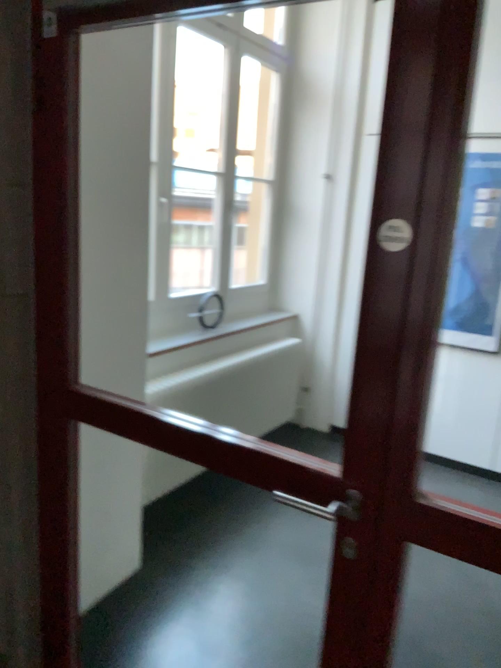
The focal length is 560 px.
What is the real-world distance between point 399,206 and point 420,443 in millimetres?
459

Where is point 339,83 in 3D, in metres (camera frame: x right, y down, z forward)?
(0.61, -1.64, 3.79)

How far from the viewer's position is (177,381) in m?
2.97

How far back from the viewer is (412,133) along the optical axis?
1.01 metres

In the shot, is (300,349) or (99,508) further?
(300,349)

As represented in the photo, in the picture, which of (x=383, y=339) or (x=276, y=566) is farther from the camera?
(x=276, y=566)

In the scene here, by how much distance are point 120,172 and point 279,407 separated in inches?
87.6

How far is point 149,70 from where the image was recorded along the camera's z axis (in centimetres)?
206

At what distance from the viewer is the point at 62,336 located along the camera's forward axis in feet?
5.26

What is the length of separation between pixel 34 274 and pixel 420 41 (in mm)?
1159

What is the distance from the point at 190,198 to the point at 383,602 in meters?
3.83

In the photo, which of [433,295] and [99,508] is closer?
[433,295]

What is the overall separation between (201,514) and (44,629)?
47.3 inches

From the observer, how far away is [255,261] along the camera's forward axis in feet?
13.5

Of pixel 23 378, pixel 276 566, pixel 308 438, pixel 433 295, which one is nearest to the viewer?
pixel 433 295

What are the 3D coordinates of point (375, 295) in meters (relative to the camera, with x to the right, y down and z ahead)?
(0.24, -0.06, 1.09)

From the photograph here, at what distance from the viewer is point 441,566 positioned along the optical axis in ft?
8.59

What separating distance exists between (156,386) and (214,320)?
3.14 ft

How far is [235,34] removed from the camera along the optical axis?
3506 mm

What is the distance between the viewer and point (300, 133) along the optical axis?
13.1 ft

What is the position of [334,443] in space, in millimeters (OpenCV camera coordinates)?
(581, 804, 3861)

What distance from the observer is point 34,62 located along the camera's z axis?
1475 mm

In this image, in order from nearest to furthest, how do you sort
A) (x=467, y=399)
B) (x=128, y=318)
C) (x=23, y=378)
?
1. (x=23, y=378)
2. (x=128, y=318)
3. (x=467, y=399)
